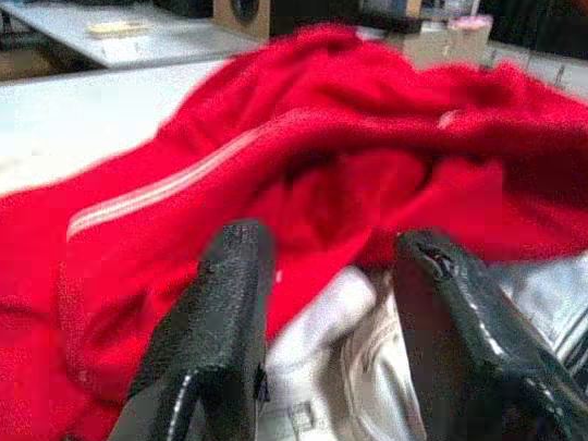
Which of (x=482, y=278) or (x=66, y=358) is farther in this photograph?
(x=66, y=358)

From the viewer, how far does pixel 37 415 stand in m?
0.160

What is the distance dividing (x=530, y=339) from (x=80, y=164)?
0.347 metres

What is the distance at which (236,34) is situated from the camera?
0.881 meters

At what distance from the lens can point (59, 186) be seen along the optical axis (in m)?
0.242

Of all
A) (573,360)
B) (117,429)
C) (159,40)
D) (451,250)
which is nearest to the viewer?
(117,429)

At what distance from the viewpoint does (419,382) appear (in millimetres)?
83

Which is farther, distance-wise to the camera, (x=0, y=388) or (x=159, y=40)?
(x=159, y=40)

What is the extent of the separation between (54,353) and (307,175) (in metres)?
0.123

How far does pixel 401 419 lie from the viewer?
6.11 inches

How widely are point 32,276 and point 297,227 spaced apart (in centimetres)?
12.4

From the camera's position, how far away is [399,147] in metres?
0.188

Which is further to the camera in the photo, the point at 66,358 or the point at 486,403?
the point at 66,358

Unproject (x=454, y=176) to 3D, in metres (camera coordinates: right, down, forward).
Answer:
(0.068, -0.018, 0.187)

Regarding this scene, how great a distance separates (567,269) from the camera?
0.237 metres

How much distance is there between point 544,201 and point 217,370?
202 mm

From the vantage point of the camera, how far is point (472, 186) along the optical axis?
0.186 m

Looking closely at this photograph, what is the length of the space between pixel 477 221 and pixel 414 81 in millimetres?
94

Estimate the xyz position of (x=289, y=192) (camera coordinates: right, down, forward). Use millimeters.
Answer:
(-2, -12, 186)

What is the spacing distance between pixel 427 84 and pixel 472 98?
26mm

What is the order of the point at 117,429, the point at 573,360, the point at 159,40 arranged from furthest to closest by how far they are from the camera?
the point at 159,40 > the point at 573,360 > the point at 117,429

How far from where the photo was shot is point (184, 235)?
0.172 m

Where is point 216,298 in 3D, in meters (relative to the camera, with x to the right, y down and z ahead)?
(-0.012, 0.012, 0.068)
